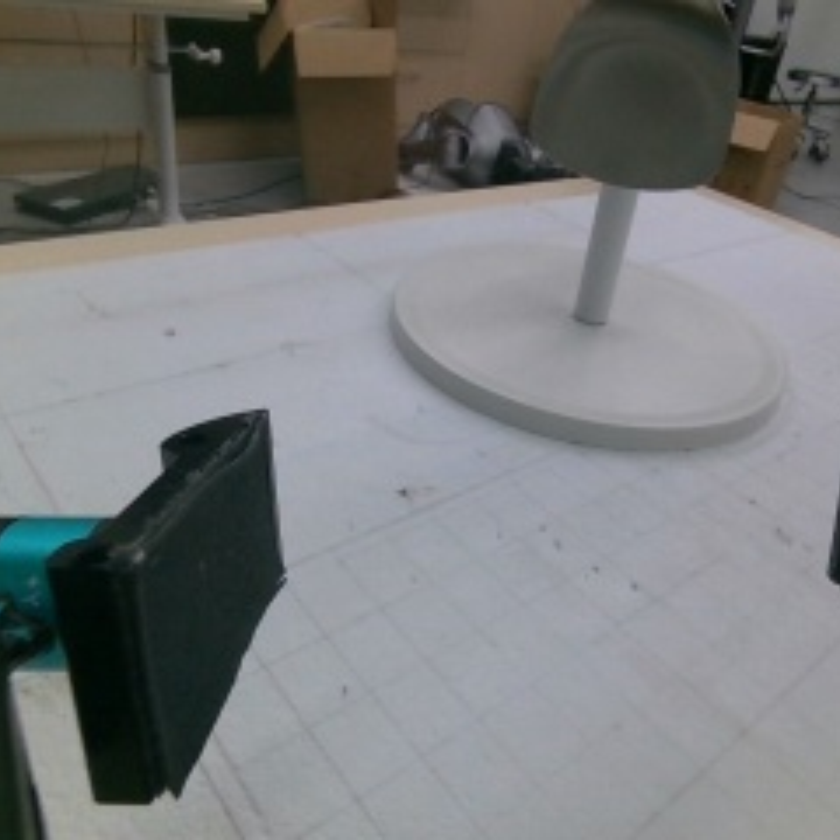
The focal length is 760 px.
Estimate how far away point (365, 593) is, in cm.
24.2
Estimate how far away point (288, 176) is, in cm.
263.5
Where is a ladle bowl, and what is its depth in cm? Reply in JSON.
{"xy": [635, 85], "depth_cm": 32.2}
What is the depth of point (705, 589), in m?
0.265
